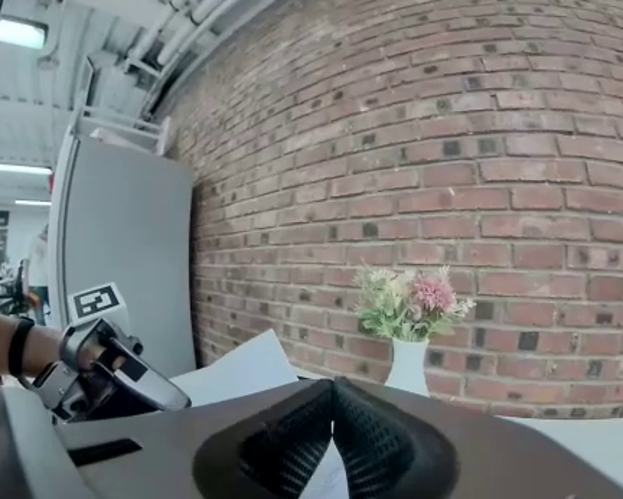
Range to point (182, 131)? Roughly is fine. Answer in a sentence. The distance from the camera to point (182, 131) comes out to 52 inches.
Along the viewing direction, how far away is point (294, 299)? Roughly is fine. Tell me briefly. The camera sees point (294, 299) at a depth of 26 inches.
quick check: point (413, 170) or point (152, 198) closer to cam? Answer in a sentence. Weighing point (413, 170) against point (152, 198) for camera distance, the nearer is point (413, 170).
Checking: how far is point (352, 427) from point (237, 124)? Roughly is fine. Answer in a sentence. The segment joining point (352, 427) and point (237, 124) has a length of 44 inches.
